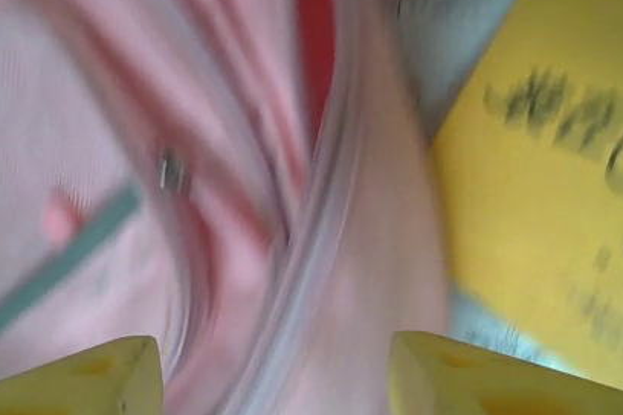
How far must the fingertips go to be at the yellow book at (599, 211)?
10.2 cm

